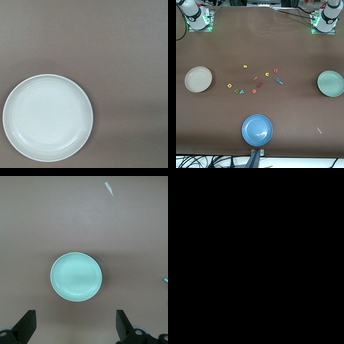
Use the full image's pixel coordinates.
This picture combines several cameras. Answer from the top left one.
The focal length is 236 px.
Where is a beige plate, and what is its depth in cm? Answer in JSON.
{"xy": [48, 117], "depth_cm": 53.7}
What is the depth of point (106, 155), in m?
0.55
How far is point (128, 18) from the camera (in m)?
0.50
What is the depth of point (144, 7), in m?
0.50
